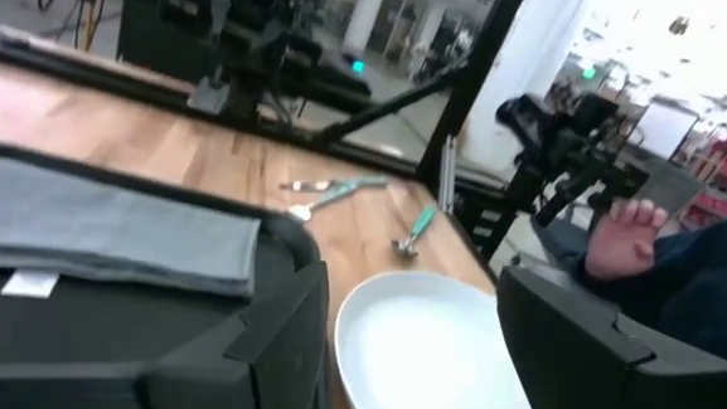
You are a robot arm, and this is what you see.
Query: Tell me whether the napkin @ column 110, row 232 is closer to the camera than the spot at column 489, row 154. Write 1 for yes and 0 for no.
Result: 1
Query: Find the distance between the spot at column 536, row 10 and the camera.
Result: The camera sees the spot at column 536, row 10 at a depth of 349.5 cm.
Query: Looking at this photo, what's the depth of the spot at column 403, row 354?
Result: The camera sees the spot at column 403, row 354 at a depth of 33.8 cm.
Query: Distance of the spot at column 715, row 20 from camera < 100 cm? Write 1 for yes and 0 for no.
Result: 0
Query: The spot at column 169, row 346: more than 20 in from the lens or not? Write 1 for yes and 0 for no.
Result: 0
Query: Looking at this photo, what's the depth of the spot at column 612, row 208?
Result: From the lens, the spot at column 612, row 208 is about 63.7 cm away.
